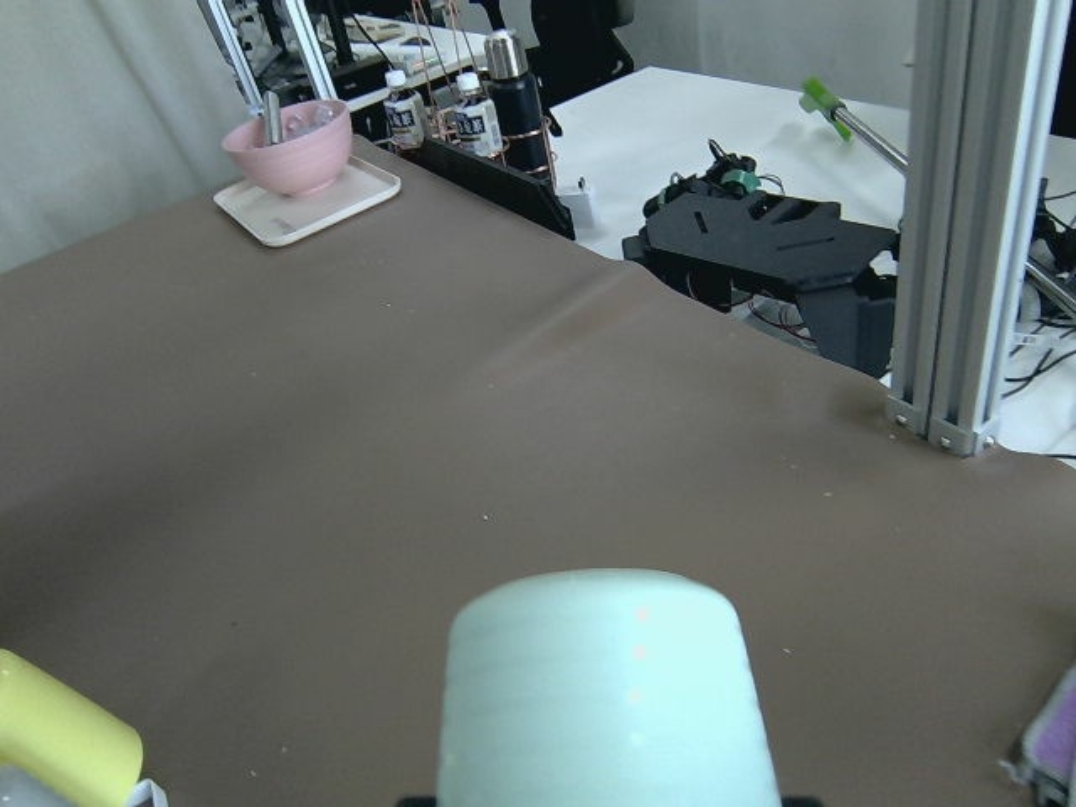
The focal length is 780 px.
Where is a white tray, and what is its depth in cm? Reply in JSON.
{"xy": [278, 219], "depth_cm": 114.0}
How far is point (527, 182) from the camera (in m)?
0.944
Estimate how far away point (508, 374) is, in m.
0.711
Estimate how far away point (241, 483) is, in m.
0.670
